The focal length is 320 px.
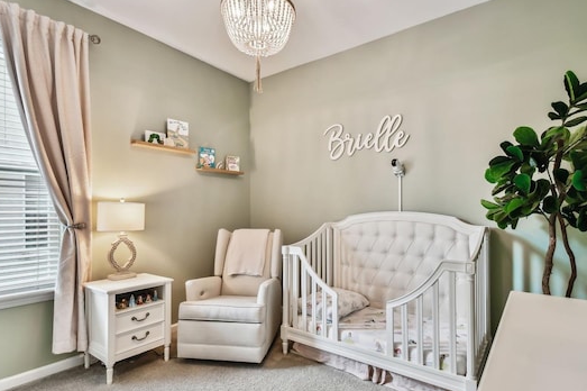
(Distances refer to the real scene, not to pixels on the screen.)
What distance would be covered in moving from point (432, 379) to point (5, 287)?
8.99 ft

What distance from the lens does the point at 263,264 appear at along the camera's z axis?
9.58ft

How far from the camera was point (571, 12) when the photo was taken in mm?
2154

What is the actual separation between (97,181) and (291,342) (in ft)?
6.67

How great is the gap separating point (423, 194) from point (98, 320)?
260 centimetres

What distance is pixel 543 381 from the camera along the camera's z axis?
0.55 m

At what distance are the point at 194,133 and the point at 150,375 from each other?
7.11 ft

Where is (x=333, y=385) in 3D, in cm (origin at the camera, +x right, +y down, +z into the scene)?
(27, 126, 208)

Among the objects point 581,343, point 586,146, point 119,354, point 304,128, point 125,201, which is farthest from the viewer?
point 304,128

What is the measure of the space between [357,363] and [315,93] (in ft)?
8.11

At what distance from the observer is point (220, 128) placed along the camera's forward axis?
11.6 ft

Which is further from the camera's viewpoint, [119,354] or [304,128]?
[304,128]

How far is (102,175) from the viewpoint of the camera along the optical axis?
8.39 feet

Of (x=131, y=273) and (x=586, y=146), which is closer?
(x=586, y=146)

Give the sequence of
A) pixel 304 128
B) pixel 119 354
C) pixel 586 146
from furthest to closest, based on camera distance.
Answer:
pixel 304 128
pixel 119 354
pixel 586 146

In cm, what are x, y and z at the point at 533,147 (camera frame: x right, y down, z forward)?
(130, -25, 177)

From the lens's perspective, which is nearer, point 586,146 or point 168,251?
point 586,146

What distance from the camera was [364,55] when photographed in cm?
302

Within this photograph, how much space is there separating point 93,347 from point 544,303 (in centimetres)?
261

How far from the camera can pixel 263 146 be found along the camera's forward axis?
3.72 m

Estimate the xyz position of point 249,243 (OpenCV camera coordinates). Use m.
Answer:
(-0.42, 0.46, 3.04)

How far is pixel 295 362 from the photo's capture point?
2396 millimetres

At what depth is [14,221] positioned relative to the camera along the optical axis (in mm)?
2125
